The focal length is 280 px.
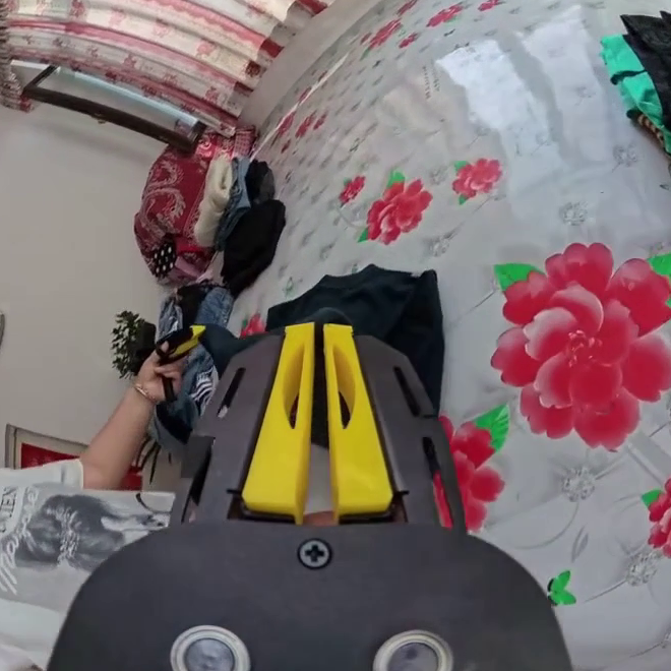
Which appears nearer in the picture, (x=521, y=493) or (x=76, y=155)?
(x=521, y=493)

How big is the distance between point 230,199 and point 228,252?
0.21 metres

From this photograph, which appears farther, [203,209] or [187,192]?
[187,192]

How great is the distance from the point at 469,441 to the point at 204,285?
3.711 ft

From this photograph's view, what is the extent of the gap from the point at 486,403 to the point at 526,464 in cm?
8.0

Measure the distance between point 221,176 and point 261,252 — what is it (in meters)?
0.46

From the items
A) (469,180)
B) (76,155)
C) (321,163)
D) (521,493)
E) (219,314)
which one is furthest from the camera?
(76,155)

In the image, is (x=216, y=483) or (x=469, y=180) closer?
(x=216, y=483)

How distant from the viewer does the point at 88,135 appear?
1.42 m

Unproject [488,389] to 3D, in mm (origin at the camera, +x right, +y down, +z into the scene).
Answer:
(171, 60, 291)

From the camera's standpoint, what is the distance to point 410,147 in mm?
500

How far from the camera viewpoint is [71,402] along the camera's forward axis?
148.3 cm

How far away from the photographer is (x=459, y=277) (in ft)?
1.18

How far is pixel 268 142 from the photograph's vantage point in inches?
58.43

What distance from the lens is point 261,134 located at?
1702mm

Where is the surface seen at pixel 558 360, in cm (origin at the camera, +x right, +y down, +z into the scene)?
(22.7, 2.5, 24.0)

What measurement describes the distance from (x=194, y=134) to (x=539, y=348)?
2.24 meters

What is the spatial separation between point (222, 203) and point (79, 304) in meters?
1.56

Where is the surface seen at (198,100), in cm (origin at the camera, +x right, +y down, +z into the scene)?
(-90.5, -164.6, 142.1)

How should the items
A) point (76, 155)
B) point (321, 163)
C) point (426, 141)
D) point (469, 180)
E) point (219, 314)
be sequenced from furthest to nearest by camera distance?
point (76, 155) → point (219, 314) → point (321, 163) → point (426, 141) → point (469, 180)

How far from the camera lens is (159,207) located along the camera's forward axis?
4.924 ft

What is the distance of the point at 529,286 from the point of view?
11.14 inches

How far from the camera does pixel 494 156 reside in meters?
0.35
